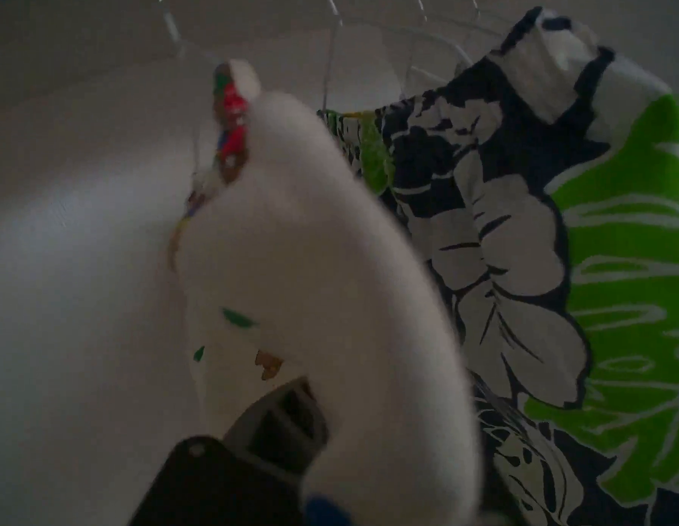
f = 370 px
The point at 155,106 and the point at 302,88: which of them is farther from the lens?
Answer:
the point at 302,88
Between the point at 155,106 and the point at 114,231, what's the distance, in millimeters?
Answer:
160 mm
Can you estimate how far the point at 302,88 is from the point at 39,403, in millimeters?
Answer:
541 mm
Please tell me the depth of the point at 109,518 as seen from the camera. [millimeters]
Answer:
364 mm
